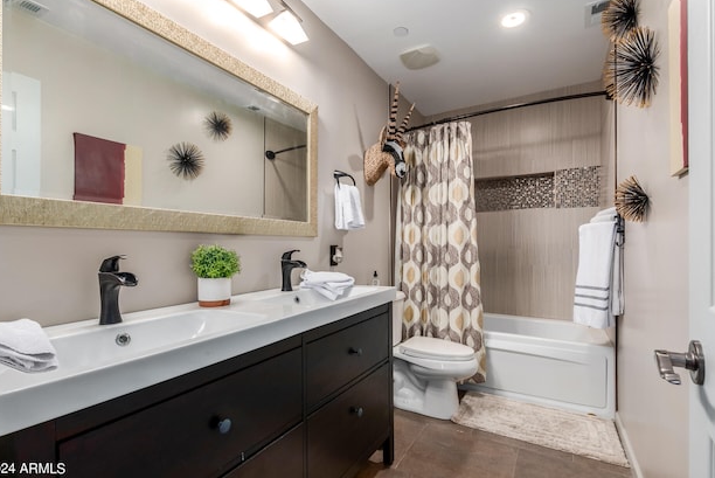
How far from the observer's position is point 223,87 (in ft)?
4.91

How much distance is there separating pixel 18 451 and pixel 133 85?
111cm

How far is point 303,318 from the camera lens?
44.8 inches

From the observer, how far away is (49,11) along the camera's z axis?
1013 millimetres

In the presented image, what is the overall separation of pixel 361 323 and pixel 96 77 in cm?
130

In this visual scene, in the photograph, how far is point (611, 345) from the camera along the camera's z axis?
2.23 m

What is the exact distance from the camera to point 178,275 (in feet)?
4.28

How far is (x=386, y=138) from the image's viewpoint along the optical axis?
2.41m

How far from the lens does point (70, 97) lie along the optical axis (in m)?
1.04

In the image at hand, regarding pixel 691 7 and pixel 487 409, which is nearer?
pixel 691 7

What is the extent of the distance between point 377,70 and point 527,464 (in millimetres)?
2713

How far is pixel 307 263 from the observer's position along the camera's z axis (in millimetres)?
1948

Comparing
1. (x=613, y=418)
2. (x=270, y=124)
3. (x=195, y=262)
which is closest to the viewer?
(x=195, y=262)

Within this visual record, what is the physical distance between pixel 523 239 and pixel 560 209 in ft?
1.26

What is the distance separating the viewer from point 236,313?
3.94 feet

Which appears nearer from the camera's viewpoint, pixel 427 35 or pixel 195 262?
pixel 195 262

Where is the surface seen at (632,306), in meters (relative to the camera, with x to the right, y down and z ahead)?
(1.36, 0.34, 1.69)

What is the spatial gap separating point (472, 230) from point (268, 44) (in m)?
1.78

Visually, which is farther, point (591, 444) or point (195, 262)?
point (591, 444)

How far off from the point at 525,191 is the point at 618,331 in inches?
58.3

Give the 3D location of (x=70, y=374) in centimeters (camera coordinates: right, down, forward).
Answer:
(-51, 24, 61)

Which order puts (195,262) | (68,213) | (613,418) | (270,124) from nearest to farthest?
(68,213) < (195,262) < (270,124) < (613,418)

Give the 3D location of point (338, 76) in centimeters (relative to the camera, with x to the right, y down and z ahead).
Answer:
(-13, -106, 223)
